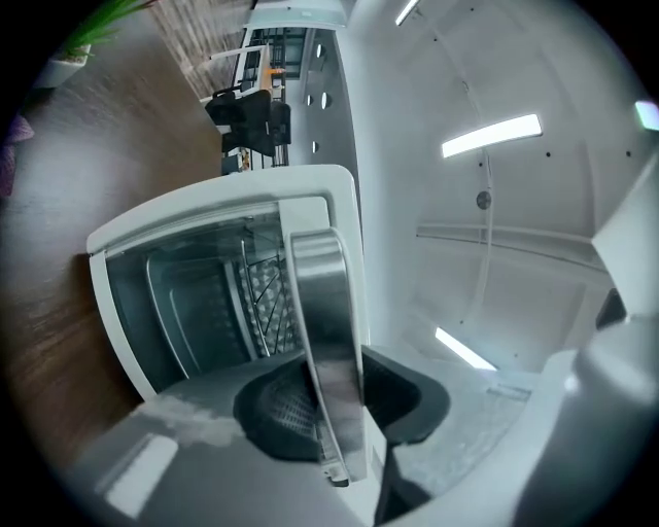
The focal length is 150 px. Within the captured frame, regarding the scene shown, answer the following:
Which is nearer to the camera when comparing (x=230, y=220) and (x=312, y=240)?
(x=312, y=240)

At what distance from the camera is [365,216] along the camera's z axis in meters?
2.49

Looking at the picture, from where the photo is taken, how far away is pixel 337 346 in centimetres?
7.3

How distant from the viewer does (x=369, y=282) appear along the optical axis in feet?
9.12

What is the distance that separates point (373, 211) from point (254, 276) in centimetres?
252.8

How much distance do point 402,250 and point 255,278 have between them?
290.5 cm

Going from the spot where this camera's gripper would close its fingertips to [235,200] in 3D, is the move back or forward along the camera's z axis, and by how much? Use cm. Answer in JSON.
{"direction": "back", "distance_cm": 2.8}

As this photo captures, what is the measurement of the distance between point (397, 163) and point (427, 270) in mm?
2079

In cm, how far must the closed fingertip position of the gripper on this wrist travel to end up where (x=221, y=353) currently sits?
24.8

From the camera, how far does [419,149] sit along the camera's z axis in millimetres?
2326

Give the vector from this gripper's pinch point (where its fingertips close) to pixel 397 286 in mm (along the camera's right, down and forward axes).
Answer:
(1297, 366, 2854)

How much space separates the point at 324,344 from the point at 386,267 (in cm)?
291.0

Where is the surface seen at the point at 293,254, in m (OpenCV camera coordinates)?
(-0.018, -0.005, 0.071)

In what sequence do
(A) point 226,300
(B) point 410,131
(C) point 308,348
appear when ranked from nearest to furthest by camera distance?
1. (C) point 308,348
2. (A) point 226,300
3. (B) point 410,131

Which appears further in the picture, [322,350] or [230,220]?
[230,220]

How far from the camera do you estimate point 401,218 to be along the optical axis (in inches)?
103.93

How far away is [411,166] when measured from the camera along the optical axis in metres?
2.41

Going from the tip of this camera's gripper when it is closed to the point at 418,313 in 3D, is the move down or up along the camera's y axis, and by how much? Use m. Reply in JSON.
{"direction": "down", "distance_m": 0.975}

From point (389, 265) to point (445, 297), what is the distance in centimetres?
117.5

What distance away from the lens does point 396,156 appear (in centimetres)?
233.5

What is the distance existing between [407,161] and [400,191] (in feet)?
2.08

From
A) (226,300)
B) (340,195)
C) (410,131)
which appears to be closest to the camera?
(340,195)

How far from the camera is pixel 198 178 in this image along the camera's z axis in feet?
0.96

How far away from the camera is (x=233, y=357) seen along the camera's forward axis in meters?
0.24

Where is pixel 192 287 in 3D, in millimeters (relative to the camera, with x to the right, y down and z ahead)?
(-203, 32, 178)

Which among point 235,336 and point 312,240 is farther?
point 235,336

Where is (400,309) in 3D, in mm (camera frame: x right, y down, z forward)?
(1440, 935, 3116)
